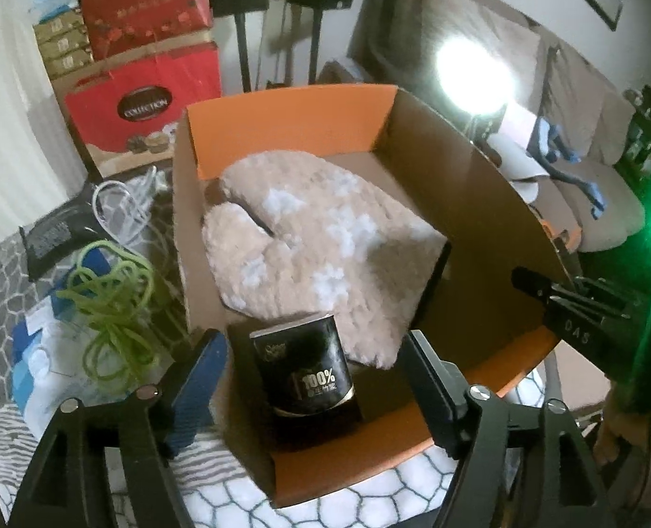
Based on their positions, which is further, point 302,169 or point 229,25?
point 229,25

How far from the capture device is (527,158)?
59.7cm

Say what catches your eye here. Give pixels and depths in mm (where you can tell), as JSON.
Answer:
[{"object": "black tissue pack", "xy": [303, 370], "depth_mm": 159}, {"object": "white cable", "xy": [124, 206]}, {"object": "tangled green cord", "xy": [114, 306]}, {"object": "orange cardboard box", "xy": [286, 134], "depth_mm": 283}, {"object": "patterned cloth", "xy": [342, 501], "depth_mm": 150}, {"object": "fluffy beige oven mitt", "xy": [315, 256], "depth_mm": 207}]

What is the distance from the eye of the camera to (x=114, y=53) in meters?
0.36

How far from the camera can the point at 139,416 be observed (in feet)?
0.19

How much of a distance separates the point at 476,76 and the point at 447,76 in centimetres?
6.2

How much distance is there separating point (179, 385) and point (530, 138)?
3.730 feet

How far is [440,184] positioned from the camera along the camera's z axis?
28.5 cm

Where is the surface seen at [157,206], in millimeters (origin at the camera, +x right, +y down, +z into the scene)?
(-173, -60, 263)

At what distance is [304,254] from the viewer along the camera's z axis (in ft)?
0.67

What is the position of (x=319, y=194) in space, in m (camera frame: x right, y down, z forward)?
(-0.005, -0.057, 0.236)

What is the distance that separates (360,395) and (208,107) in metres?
0.27

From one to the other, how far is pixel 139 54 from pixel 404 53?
2.417ft

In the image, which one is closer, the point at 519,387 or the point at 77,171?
the point at 519,387

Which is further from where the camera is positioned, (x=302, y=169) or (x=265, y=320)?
(x=302, y=169)

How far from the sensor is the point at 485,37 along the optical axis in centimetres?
58.8

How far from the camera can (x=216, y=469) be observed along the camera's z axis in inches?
6.05

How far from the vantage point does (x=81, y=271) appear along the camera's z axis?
0.592ft
